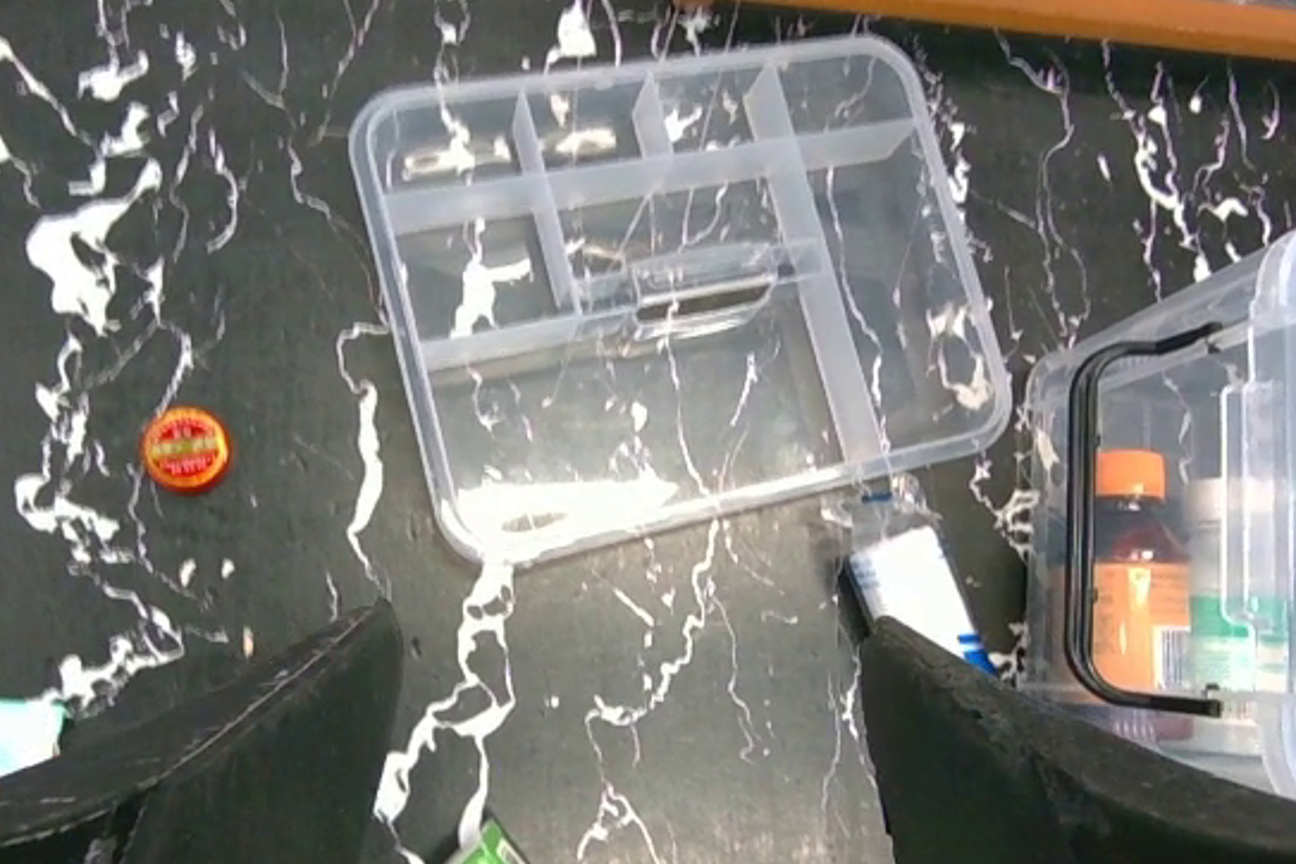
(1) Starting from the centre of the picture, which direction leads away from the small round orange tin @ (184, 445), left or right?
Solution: Right
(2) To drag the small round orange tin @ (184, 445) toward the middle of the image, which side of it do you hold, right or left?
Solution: Right
